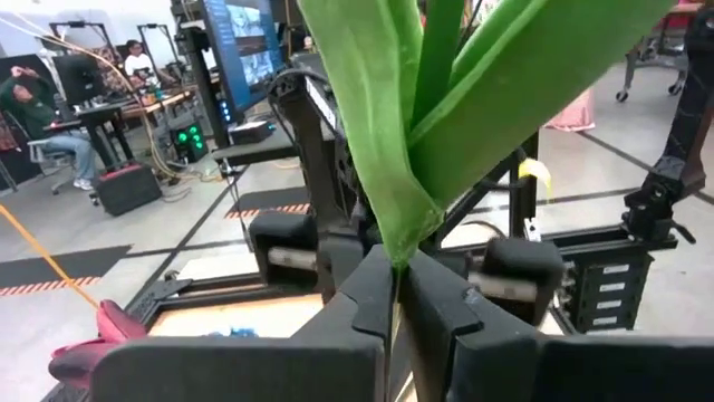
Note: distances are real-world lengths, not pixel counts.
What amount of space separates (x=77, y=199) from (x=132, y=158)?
1.137m

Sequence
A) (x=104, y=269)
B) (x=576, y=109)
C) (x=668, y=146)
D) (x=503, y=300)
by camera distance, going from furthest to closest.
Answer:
(x=576, y=109) → (x=104, y=269) → (x=668, y=146) → (x=503, y=300)

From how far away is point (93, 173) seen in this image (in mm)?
3869

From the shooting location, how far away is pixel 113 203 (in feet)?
11.972

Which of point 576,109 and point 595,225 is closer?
point 595,225

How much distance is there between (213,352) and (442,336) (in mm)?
43

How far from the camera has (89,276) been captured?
106.83 inches

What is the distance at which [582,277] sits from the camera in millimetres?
683

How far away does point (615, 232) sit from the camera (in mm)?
703

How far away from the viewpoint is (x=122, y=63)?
13.596ft

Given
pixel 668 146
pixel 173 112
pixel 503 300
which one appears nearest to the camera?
pixel 503 300

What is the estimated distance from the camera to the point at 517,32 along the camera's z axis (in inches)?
2.61

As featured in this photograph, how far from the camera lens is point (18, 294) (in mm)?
2641

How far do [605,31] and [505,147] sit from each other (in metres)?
0.027

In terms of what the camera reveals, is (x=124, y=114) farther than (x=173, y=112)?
No

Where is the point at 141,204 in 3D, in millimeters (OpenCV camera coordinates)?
(-2337, 2, 3831)

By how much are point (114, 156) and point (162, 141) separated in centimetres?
76.6

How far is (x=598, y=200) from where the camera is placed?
2.441 m

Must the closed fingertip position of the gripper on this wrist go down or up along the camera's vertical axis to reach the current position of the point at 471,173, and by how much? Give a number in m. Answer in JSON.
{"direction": "up", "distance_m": 0.026}

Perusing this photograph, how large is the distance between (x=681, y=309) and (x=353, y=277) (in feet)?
6.703

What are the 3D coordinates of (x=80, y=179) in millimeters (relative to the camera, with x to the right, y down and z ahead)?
(-2989, -273, 3827)

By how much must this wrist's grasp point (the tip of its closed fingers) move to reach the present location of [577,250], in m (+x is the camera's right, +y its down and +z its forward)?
(0.400, 0.068, 0.567)

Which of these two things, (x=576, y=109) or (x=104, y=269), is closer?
(x=104, y=269)

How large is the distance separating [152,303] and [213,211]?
9.369ft

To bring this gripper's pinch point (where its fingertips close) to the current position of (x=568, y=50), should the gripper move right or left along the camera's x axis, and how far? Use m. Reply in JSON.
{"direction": "right", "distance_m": 0.029}

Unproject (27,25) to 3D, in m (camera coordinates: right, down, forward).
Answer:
(-3.465, -1.870, 3.736)

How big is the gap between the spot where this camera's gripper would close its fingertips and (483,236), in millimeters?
729
